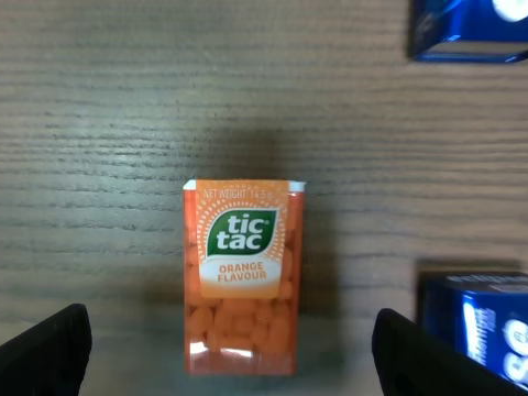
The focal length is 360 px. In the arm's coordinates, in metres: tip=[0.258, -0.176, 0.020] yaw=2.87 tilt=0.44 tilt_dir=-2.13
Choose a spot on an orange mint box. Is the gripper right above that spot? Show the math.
Orange mint box: at (241, 278)
Going straight down, the gripper lands at: (225, 328)
Gap right in the picture ~ 0.004 m
Gap up in the picture ~ 0.014 m
Picture right, in the arm's axes = (cos(yaw), sin(yaw)) = (cos(2.87), sin(2.87)) = (-0.963, 0.268)
Picture up, in the arm's axes = (-sin(yaw), cos(yaw)) = (-0.268, -0.963)
Move = gap right * picture right + gap up * picture up = 0.004 * (-0.963, 0.268) + 0.014 * (-0.268, -0.963) = (-0.008, -0.012) m
Target = tip + move = (0.258, -0.176) + (-0.008, -0.012) = (0.250, -0.188) m
Length of the move = sqrt((-0.008)**2 + (-0.012)**2) = 0.014 m
Lined up (within 0.02 m)? 0.014 < 0.02, so yes
